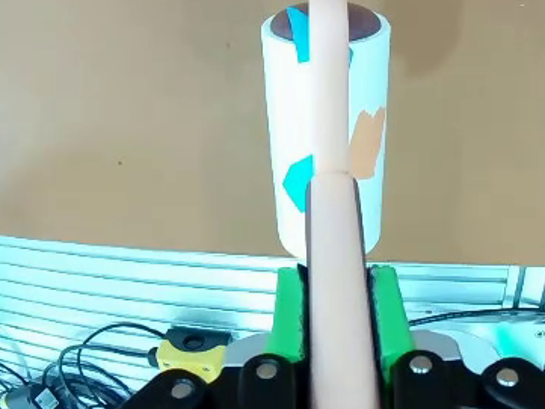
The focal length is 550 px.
(1) which of the point at <184, 222> and the point at <358, 27> does the camera see from farther away
Solution: The point at <184, 222> is more distant.
(2) how far apart the point at <115, 310> and the point at <184, 222>
In mm, please.
Solution: Around 225 mm, point to point.
(3) Estimate depth: the point at <544, 228>. In mm, please.
Solution: That's 378 mm.
(4) Say whether the point at <115, 310> sits closer to the lens than the point at <326, 151> does. True or false?
Solution: false
